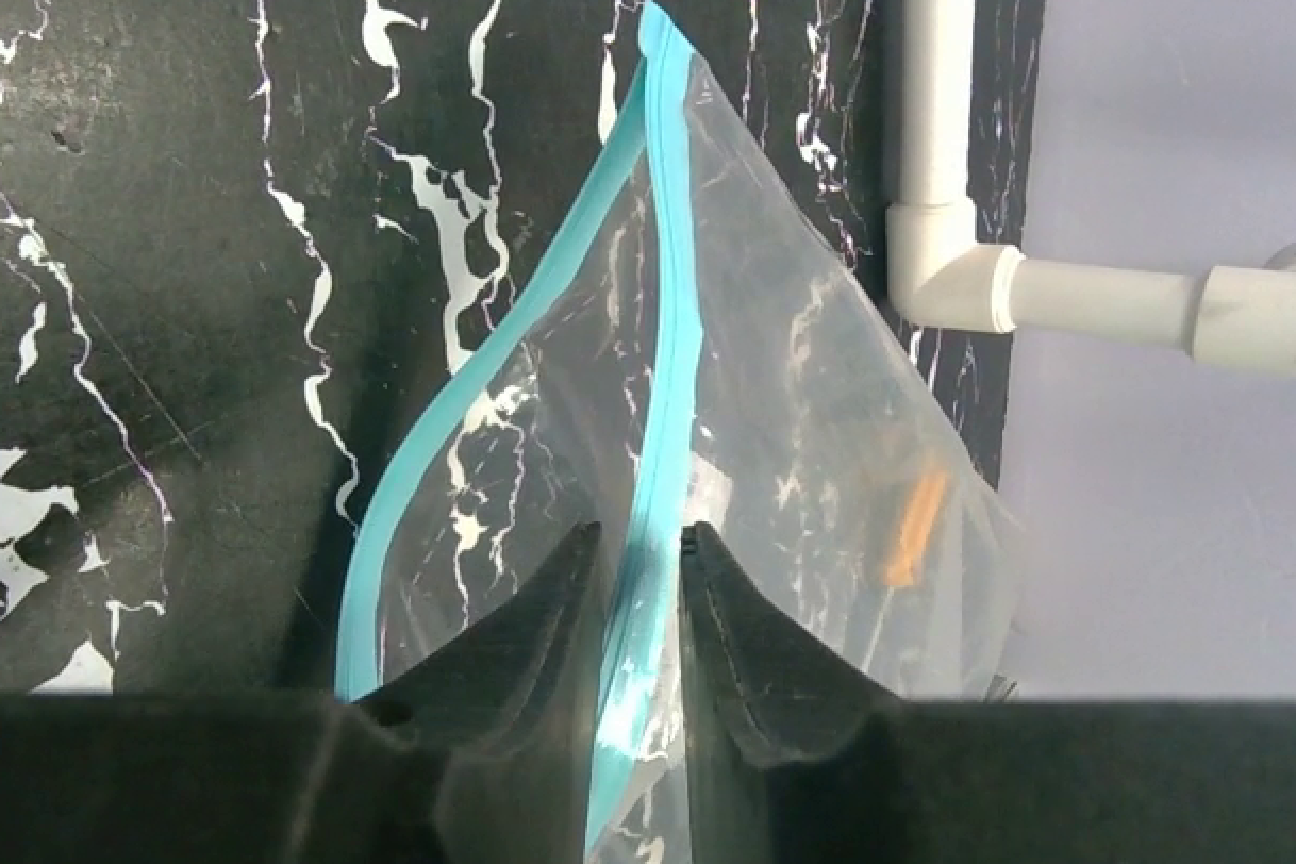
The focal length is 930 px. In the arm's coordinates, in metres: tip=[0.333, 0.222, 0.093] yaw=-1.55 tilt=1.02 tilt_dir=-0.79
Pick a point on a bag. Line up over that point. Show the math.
Bag: pixel (665, 441)
Where the gripper would land: (639, 542)
Error right in the picture ≈ 0.004 m
Error up in the picture ≈ 0.016 m
Picture right, in the arm's axes = (cos(yaw), sin(yaw)) = (cos(-1.55), sin(-1.55)) = (0.021, -1.000)
Picture up, in the arm's axes = (-sin(yaw), cos(yaw)) = (1.000, 0.021)
Move = error right × picture right + error up × picture up = 0.004 × (0.021, -1.000) + 0.016 × (1.000, 0.021) = (0.016, -0.004) m
Target = tip + move = (0.333, 0.222) + (0.016, -0.004) = (0.349, 0.218) m
Length of the move = √(0.016² + (-0.004)²) = 0.016 m
Lined up before the move (within 0.02 m)? 0.016 < 0.02, so yes
